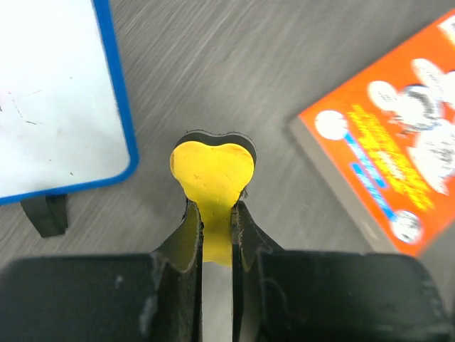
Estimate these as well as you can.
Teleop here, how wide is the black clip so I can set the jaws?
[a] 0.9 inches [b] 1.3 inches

a

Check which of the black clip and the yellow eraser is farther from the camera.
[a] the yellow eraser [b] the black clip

b

